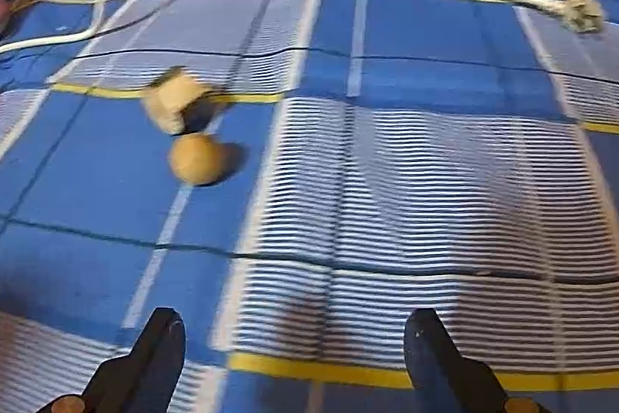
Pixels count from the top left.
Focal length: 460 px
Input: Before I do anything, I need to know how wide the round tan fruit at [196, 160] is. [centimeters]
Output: roughly 2.8 cm
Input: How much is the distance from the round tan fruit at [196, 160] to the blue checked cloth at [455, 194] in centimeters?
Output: roughly 12.2 cm
